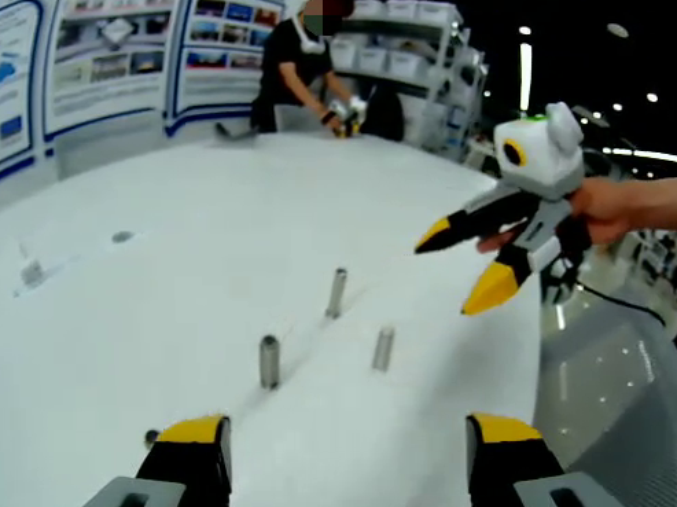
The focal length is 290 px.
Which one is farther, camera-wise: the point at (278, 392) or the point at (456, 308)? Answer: The farther one is the point at (456, 308).
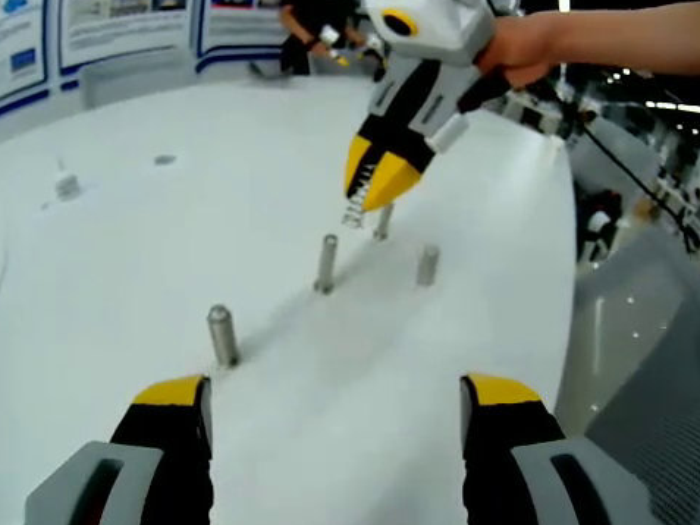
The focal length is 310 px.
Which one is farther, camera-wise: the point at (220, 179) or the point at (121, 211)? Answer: The farther one is the point at (220, 179).
